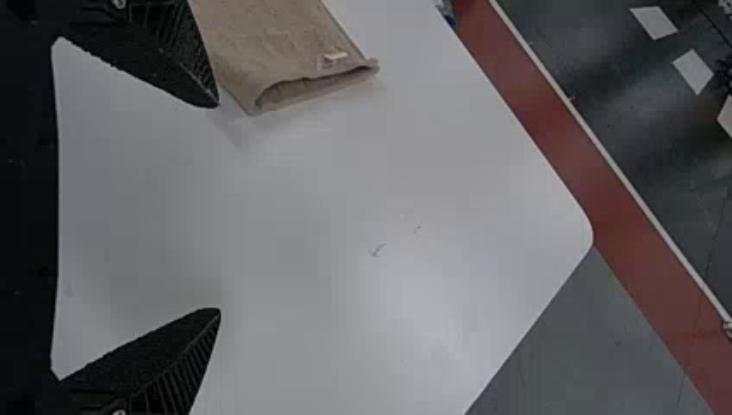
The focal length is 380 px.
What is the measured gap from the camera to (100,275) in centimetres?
20.5

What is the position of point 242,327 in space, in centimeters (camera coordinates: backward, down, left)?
(-23.0, 7.5, 7.9)

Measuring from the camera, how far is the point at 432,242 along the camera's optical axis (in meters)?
0.337

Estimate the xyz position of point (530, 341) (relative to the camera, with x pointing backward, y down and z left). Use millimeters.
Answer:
(-1505, 547, -643)

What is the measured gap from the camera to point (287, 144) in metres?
0.305

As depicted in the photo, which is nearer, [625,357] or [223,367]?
[223,367]

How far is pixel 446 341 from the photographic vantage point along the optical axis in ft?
0.982

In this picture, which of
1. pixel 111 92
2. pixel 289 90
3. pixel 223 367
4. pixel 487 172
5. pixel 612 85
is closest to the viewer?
pixel 223 367

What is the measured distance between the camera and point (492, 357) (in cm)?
31.5

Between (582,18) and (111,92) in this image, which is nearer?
(111,92)

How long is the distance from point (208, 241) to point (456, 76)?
0.370 m

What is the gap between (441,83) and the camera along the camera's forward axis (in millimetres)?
455

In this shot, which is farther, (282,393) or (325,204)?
(325,204)

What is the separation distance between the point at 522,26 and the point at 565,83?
0.551 metres

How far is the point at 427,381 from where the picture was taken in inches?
10.83

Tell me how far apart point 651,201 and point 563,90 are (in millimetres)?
1010

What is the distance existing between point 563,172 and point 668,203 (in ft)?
4.204

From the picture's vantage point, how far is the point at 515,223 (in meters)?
0.409

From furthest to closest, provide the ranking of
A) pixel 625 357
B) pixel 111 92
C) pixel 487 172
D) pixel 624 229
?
pixel 624 229
pixel 625 357
pixel 487 172
pixel 111 92

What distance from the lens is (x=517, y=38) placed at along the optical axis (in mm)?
2714

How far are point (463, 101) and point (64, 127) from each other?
39.1 cm

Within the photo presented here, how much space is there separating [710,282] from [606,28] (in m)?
2.950

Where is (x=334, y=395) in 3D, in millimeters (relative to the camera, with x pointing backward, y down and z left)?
(-239, 121, 24)
